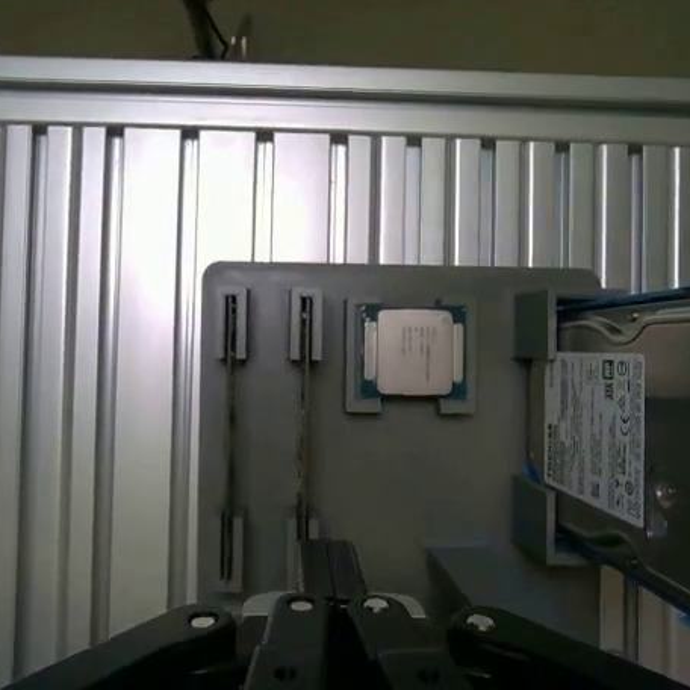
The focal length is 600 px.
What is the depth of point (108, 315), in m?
0.31
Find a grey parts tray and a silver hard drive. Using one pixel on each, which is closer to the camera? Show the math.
Grey parts tray: pixel (412, 474), depth ≈ 30.4 cm
Silver hard drive: pixel (648, 441), depth ≈ 20.6 cm
Comparison: 20.6 < 30.4
Closer to the camera: silver hard drive
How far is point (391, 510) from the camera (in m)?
0.30
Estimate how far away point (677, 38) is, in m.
1.15
